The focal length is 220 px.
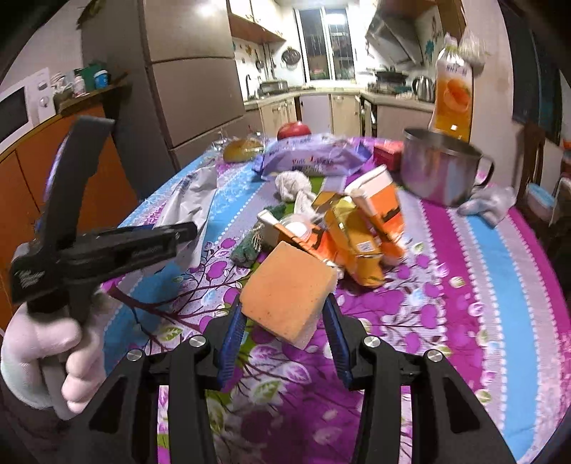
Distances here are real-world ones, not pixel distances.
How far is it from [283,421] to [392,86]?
83.60 inches

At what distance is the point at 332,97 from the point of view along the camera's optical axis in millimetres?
2233

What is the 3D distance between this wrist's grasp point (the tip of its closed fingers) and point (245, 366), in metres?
0.064

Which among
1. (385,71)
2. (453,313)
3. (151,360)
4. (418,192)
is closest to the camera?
(151,360)

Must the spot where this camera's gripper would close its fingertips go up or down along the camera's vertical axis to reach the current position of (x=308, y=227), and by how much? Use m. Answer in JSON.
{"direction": "up", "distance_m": 0.051}

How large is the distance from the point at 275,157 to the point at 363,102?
154.3 centimetres

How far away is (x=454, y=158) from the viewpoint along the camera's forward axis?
8.15 inches

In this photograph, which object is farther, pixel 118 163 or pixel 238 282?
pixel 118 163

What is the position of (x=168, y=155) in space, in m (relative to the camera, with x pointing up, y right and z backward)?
(0.322, -0.431, -0.675)

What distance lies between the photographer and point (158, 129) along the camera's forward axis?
0.605 metres

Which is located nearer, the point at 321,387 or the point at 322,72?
the point at 321,387

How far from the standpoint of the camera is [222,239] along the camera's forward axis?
25.4 centimetres

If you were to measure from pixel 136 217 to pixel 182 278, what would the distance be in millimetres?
232

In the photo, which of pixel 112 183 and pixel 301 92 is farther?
pixel 301 92

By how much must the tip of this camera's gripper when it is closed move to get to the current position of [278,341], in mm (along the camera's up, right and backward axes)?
(-38, -6, -26)

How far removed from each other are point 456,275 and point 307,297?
0.180 m

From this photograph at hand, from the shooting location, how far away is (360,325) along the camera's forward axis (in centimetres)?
8.4

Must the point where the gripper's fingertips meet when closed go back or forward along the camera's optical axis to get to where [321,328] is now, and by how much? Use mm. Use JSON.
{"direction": "forward", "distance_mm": 28}

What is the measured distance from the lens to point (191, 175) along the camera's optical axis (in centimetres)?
18.0

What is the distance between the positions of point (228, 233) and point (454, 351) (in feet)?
0.878

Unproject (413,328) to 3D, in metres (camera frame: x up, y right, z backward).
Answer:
(-0.067, 0.101, -0.142)

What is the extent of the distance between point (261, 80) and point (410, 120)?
214.4 centimetres

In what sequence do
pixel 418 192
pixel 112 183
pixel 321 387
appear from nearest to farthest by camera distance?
1. pixel 321 387
2. pixel 418 192
3. pixel 112 183

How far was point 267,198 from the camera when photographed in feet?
1.014

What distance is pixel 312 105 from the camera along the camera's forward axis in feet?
7.786

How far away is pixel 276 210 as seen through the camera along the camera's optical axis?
0.278 meters

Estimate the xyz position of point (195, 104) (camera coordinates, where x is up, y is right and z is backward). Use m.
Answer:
(0.536, -0.348, -0.663)
